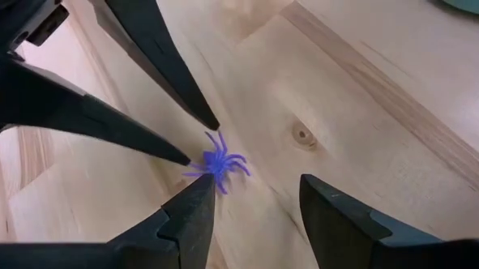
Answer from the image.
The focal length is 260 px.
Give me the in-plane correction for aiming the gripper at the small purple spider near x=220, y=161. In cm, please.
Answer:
left 1.9, up 0.0
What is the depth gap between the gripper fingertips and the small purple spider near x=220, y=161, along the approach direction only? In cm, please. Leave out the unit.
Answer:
2.7
